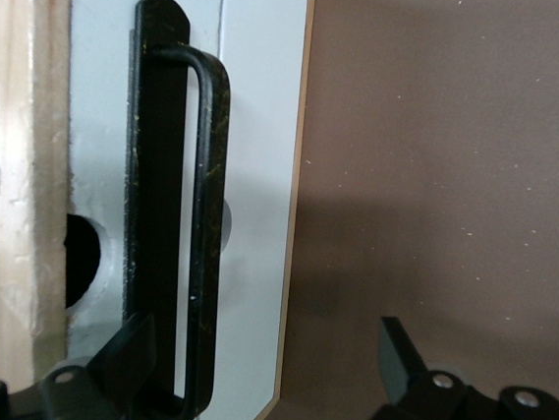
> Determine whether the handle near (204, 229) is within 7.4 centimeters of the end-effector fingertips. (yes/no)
yes
